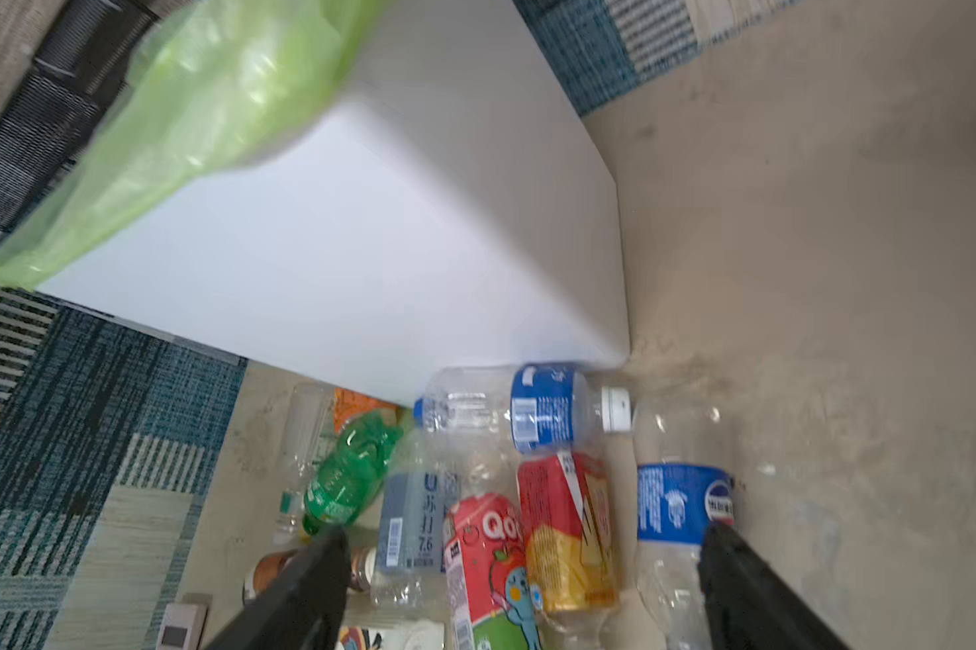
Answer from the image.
Which would the camera see as farther away: the green bottle or the light-green bag? -> green bottle
Determine whether the blue label at column 683, row 494 is narrower than 27 mm. -> No.
Report the point-to-point distance between the blue label at column 683, row 494 and the light-green bag at column 242, row 66. In millimeters, please. -> 281
